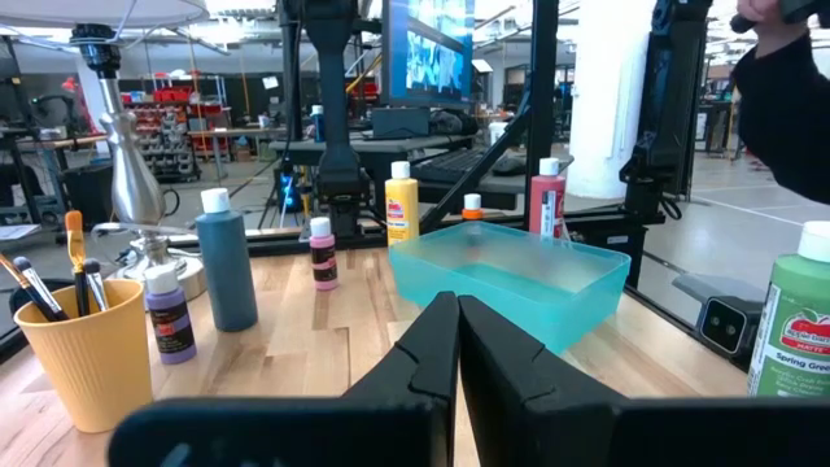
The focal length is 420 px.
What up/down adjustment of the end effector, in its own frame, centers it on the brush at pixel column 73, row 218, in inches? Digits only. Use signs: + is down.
+1.9
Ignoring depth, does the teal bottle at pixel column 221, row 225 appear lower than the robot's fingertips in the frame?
Nope
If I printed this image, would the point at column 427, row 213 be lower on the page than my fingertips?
Nope
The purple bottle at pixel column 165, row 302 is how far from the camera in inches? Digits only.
16.7
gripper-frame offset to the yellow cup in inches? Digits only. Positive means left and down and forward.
[+10.4, +5.3, +6.9]
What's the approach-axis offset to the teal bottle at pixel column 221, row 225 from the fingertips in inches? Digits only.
13.3
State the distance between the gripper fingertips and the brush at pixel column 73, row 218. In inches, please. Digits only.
15.0
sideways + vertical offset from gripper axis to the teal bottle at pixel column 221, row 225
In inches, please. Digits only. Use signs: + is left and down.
[+8.9, +3.5]
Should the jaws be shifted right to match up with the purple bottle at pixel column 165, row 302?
Nope
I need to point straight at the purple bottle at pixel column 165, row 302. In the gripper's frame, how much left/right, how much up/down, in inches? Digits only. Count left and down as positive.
[+10.6, +6.0]
